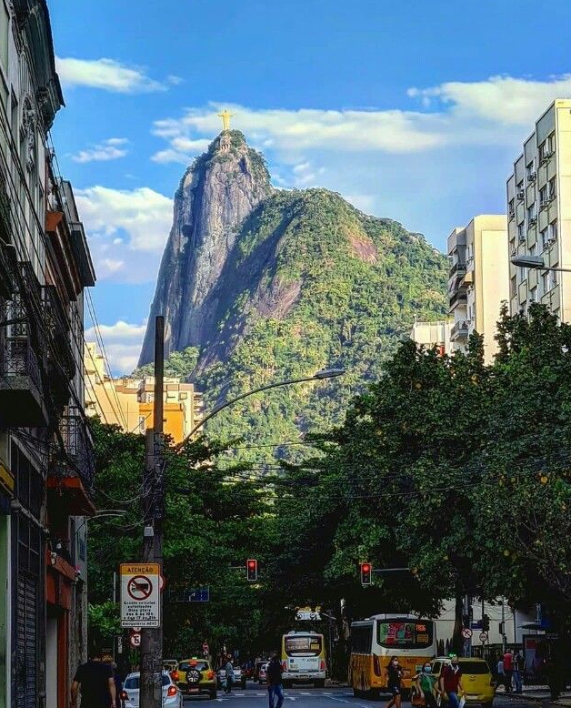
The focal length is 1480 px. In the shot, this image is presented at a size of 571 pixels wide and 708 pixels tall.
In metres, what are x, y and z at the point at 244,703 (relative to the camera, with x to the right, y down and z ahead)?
(-1.53, 12.95, 54.78)

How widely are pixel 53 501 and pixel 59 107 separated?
7.50 m

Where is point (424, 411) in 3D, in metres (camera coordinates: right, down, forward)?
(4.54, 1.89, 48.53)

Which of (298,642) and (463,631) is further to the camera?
(298,642)

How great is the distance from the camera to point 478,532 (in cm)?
4375

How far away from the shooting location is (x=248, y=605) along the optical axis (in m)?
65.6

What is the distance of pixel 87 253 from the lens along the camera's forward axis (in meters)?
34.6

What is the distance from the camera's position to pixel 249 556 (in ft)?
221

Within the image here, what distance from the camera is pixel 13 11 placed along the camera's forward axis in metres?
22.2

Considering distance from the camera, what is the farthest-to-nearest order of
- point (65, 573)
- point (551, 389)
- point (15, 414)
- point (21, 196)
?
point (551, 389), point (65, 573), point (21, 196), point (15, 414)

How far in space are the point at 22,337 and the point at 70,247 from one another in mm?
13429

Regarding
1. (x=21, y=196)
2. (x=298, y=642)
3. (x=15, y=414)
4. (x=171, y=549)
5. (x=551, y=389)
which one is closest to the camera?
(x=15, y=414)

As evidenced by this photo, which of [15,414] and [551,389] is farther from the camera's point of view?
[551,389]

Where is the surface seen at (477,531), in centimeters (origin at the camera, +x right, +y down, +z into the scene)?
(570, 527, 4387)

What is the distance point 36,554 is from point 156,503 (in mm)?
3832

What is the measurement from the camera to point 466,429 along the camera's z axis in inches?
1824

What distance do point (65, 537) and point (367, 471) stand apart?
22058 millimetres

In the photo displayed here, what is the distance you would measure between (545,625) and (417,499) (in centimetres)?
2131

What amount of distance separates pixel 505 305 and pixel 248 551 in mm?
22848

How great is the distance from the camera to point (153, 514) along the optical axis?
28.0 m

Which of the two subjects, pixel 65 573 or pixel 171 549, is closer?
pixel 65 573

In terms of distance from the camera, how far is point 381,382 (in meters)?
52.2

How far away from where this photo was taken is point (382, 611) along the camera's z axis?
70.3 m
